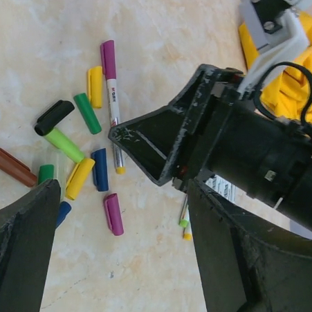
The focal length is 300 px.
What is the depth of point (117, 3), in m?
0.342
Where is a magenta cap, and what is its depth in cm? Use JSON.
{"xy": [113, 214], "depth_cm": 29.8}
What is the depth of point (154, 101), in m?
0.376
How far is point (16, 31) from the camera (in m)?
0.248
